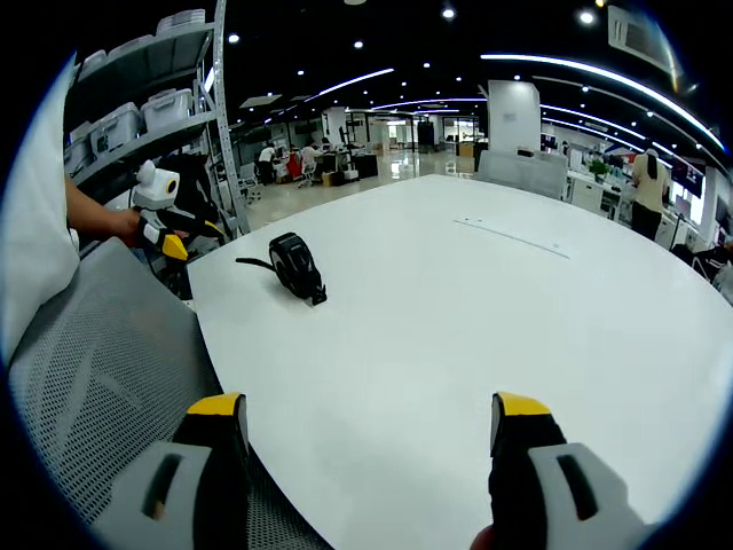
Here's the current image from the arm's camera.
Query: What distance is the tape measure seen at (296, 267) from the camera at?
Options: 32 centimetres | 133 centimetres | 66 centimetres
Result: 32 centimetres
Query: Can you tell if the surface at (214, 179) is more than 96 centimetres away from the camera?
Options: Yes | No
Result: Yes
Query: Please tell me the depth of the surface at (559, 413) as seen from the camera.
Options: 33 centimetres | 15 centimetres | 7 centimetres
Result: 15 centimetres
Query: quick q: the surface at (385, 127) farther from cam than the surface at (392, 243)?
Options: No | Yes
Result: Yes
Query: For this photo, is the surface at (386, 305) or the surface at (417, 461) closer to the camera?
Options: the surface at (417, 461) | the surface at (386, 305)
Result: the surface at (417, 461)
